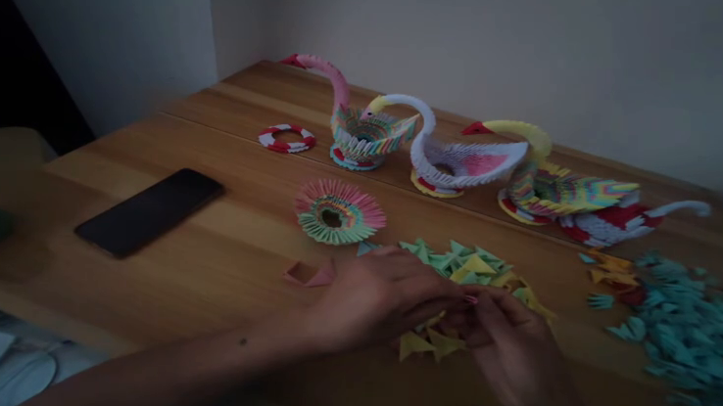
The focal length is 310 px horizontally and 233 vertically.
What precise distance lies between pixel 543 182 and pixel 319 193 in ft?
1.31

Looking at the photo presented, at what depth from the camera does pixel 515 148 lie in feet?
1.51

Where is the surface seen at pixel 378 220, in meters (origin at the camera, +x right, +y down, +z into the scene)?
(0.021, 0.028, 0.406)

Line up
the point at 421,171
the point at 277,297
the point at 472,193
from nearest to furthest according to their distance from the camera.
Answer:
the point at 277,297, the point at 421,171, the point at 472,193

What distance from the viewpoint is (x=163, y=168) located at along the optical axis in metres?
0.43

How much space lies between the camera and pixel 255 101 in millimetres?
645

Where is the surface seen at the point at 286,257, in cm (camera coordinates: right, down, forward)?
(-9.5, 8.9, 39.6)

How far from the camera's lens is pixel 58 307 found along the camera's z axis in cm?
30.4

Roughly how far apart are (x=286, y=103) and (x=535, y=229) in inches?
23.61

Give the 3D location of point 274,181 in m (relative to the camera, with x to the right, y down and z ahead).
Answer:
(-0.139, -0.044, 0.477)

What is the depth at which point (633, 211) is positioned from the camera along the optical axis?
491 millimetres

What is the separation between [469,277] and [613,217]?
0.29 metres

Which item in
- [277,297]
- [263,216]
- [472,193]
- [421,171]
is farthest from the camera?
[472,193]

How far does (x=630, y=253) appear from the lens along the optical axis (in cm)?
55.6

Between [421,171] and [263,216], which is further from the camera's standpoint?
[421,171]

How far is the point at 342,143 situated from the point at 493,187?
12.01 inches

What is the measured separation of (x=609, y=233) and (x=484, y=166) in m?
0.23

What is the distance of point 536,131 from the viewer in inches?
16.39

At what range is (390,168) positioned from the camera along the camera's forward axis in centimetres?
56.0

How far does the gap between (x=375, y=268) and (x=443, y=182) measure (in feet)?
0.94

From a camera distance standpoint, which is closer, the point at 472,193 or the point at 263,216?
the point at 263,216

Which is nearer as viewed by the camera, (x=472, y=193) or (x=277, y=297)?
(x=277, y=297)

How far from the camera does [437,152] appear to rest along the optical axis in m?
0.55
